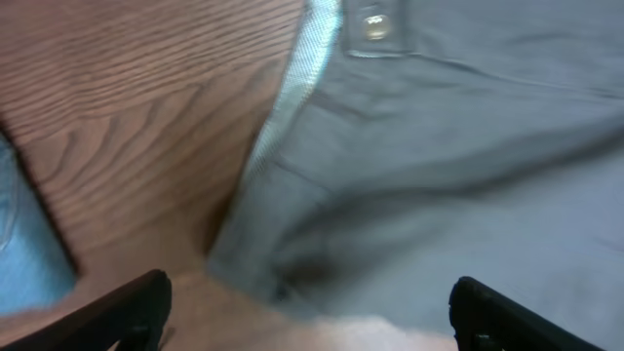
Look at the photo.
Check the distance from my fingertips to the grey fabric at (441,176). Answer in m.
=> About 0.180 m.
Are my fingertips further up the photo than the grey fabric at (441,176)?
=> No.
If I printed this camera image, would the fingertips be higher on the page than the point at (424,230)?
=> No.
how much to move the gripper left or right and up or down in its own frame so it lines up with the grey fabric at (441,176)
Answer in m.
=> Right: 0.098 m / down: 0.035 m.
